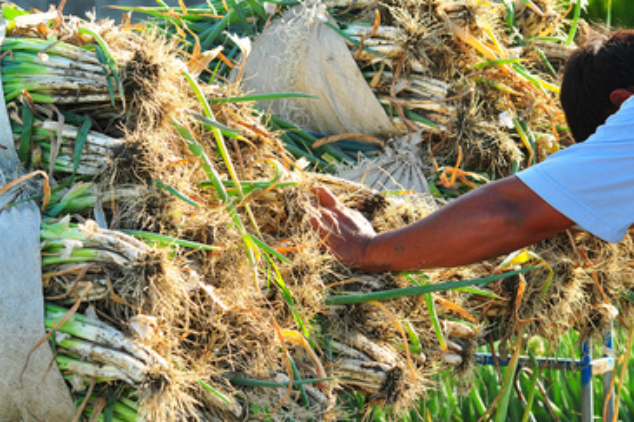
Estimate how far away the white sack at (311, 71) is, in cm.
884.5
